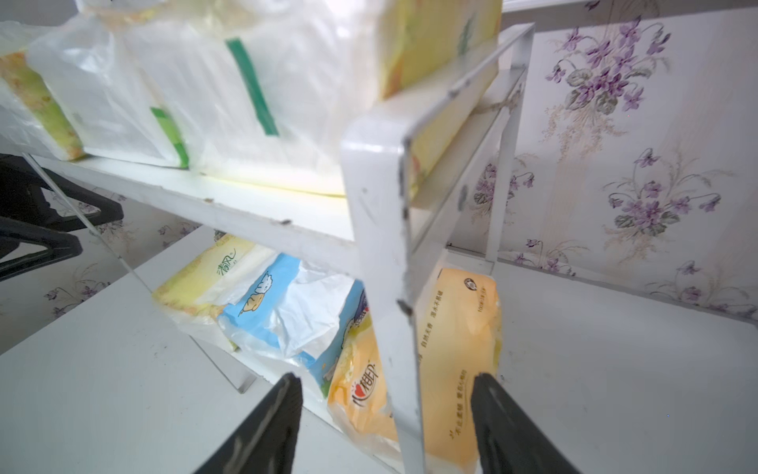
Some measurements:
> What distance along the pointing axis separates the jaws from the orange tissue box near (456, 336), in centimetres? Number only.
7.3
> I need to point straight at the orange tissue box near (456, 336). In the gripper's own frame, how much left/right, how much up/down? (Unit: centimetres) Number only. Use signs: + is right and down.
(+5.0, +5.2)
